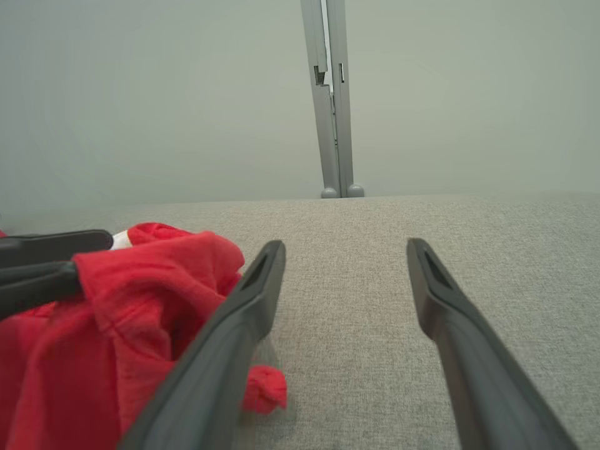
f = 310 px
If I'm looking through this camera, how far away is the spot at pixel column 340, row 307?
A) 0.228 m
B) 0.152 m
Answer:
A) 0.228 m
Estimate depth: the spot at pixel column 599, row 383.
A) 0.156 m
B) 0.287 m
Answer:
A) 0.156 m
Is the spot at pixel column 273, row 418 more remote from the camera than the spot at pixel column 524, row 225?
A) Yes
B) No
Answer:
B) No
